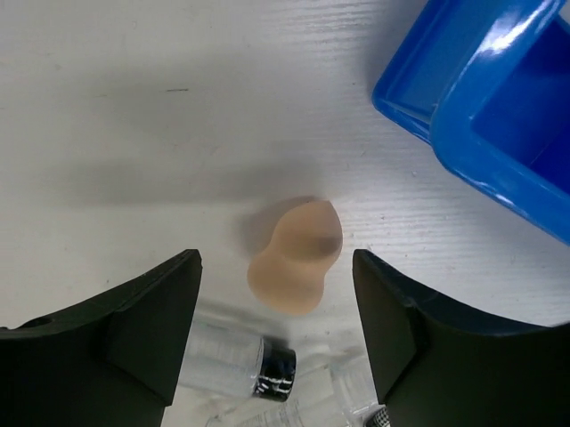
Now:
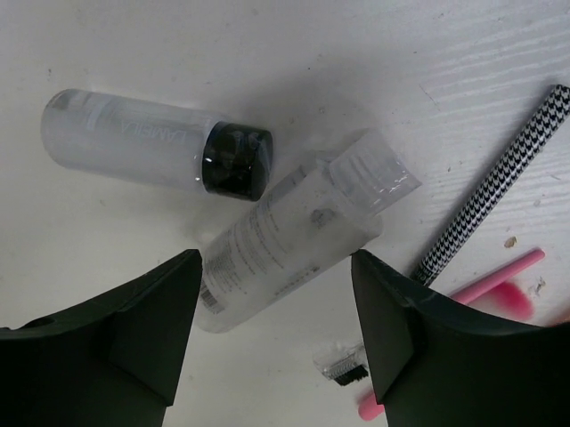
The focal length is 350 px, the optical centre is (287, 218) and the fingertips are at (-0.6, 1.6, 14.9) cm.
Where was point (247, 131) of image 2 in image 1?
[285, 360]
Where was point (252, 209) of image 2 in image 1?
[280, 405]
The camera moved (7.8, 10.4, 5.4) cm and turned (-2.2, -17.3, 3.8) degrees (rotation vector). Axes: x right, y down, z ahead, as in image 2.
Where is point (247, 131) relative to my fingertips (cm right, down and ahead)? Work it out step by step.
In image 1: (285, 360)
Lens distortion: small
Without the rotation = (285, 360) rotated by (2.2, 17.3, -3.8) degrees = (403, 347)
Shift in y = 347 - 131 = 216 px
Pixels from centre = 347 - 218 = 129 px
Depth = (focal length * move down - pixels from centre * move ahead) / shift = (350 * 10.4 - 129 * 5.4) / 216 = (3640 - 696.6) / 216 = 2943.4 / 216 = 13.6 cm
Right of the camera = (x - centre x) * depth / focal length = (247 - 287) * 13.6 / 350 = -1.6 cm
Down from the camera = (y - centre y) * depth / focal length = (131 - 218) * 13.6 / 350 = -3.4 cm
From the fingertips = (right, down, depth) - fingertips = (-1.6, -3.4, 13.6) - (-0.6, 1.6, 14.9) = (-1.0, -5.0, -1.3) cm
Between the fingers? no
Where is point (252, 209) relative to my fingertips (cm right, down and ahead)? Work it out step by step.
In image 1: (280, 405)
Lens distortion: small
Without the rotation = (280, 405) rotated by (2.2, 17.3, -3.8) degrees = (400, 393)
Shift in y = 393 - 209 = 184 px
Pixels from centre = 393 - 218 = 175 px
Depth = (focal length * move down - pixels from centre * move ahead) / shift = (350 * 10.4 - 175 * 5.4) / 184 = (3640 - 945) / 184 = 2695 / 184 = 14.6 cm
Right of the camera = (x - centre x) * depth / focal length = (252 - 287) * 14.6 / 350 = -1.5 cm
Down from the camera = (y - centre y) * depth / focal length = (209 - 218) * 14.6 / 350 = -0.4 cm
From the fingertips = (right, down, depth) - fingertips = (-1.5, -0.4, 14.6) - (-0.6, 1.6, 14.9) = (-0.9, -2.0, -0.3) cm
Between the fingers? maybe
